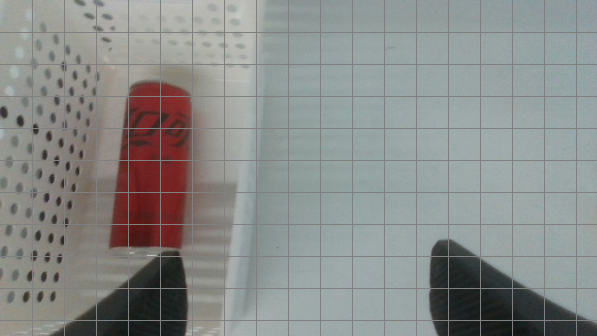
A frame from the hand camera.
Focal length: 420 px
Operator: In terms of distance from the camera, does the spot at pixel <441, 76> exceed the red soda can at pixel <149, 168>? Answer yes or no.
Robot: Yes.
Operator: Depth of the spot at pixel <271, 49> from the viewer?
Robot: 0.453 meters.
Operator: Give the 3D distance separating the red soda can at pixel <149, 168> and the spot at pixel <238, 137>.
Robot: 0.097 meters.
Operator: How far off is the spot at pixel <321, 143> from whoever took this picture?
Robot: 0.418 meters.
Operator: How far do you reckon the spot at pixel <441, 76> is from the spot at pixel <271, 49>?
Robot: 0.180 meters.
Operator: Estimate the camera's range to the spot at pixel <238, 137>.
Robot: 0.405 meters.
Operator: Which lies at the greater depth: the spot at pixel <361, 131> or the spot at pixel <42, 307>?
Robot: The spot at pixel <361, 131>.
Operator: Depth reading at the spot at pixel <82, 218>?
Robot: 0.375 meters.
